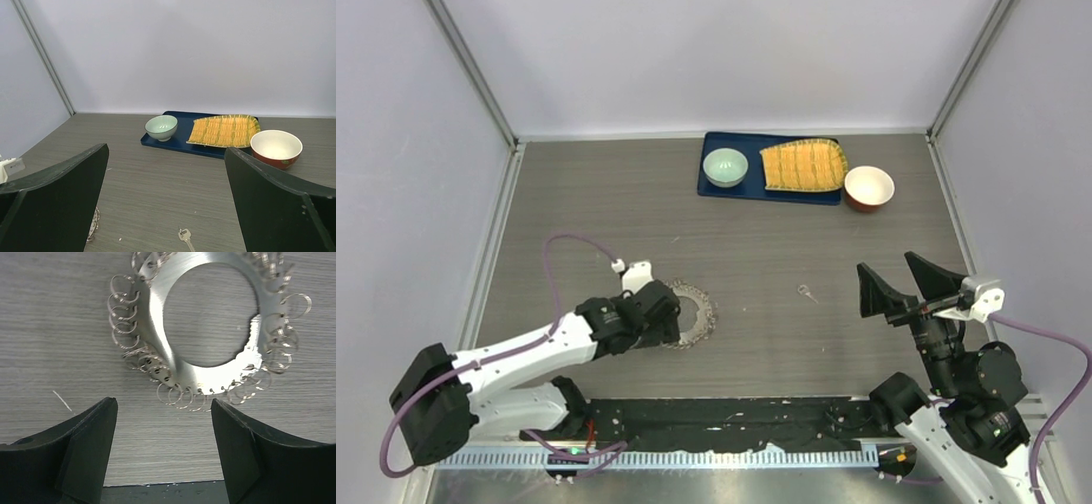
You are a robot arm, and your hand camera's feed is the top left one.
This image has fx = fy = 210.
How far ahead of the fingertips is the key @ column 184, row 237, measured along the gripper's pointing direction, in millimetres? No need to be exact. Digits only.
10

Please say if the key @ column 184, row 237 is on the left or right of the tool.
right

